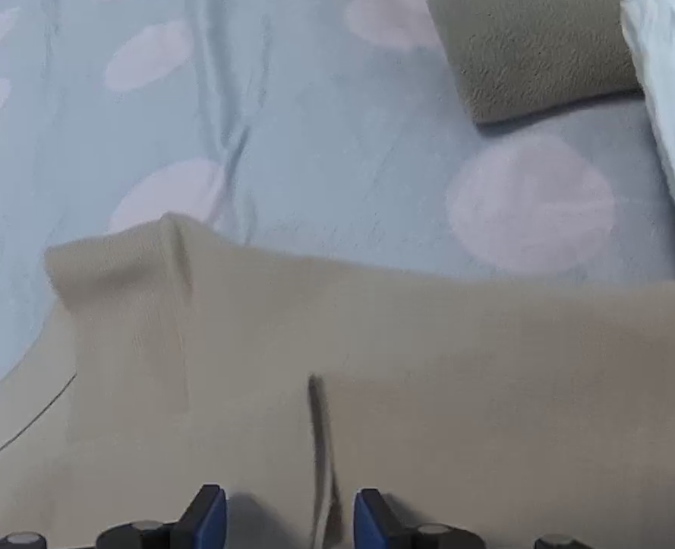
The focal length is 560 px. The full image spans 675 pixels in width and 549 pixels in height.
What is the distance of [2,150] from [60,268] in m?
0.17

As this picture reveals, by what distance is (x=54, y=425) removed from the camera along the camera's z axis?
0.23 meters

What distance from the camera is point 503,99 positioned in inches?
9.15

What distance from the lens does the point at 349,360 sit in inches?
6.08

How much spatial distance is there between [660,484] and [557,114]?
18.1 centimetres

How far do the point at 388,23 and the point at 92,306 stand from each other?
215 mm

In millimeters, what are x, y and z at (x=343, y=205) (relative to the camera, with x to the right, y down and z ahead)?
(3, -30, 249)

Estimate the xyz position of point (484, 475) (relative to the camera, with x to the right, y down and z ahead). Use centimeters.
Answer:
(3.7, 4.7, 12.9)

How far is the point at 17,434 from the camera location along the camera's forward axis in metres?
0.23

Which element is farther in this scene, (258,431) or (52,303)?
(52,303)

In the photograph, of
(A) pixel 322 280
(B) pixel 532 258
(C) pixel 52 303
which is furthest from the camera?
(C) pixel 52 303

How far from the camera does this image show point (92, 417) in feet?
0.73

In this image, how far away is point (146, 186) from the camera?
287 millimetres

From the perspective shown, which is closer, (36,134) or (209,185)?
(209,185)

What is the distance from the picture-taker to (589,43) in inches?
8.34

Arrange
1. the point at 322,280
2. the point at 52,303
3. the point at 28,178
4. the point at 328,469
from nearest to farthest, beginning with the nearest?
the point at 328,469
the point at 322,280
the point at 52,303
the point at 28,178

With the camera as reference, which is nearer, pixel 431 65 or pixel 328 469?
pixel 328 469

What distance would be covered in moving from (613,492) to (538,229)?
0.13 meters

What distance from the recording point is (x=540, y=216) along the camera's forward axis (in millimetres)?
222

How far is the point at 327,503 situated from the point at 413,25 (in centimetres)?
25.0

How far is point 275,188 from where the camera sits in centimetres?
26.3

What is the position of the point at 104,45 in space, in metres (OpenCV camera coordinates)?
(-0.164, -0.174, 0.369)

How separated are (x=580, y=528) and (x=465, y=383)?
0.150ft
